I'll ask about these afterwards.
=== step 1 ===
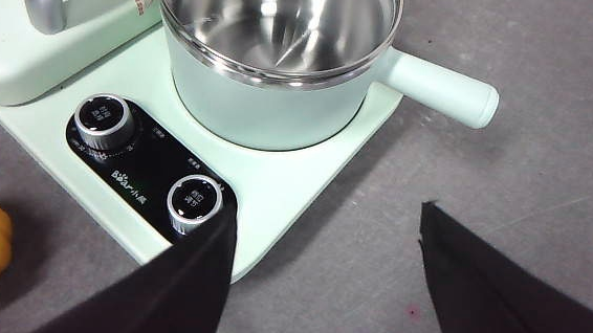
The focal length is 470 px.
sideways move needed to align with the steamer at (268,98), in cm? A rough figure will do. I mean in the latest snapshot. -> Left: 4 cm
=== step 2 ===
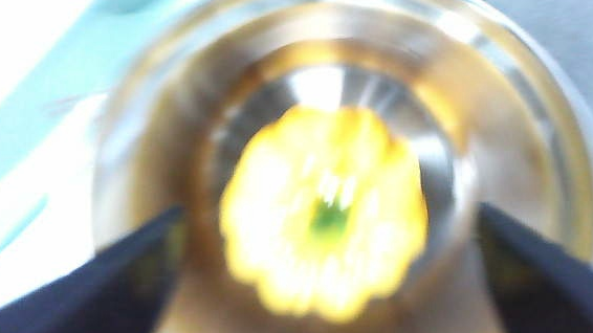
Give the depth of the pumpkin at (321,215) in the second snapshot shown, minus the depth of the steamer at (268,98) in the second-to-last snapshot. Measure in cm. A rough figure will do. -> -12 cm
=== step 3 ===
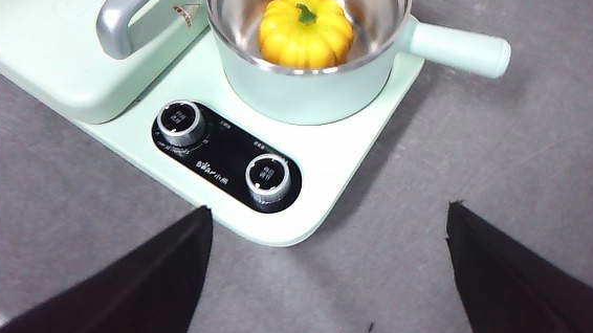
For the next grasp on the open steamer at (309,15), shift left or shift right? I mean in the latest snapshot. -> Left
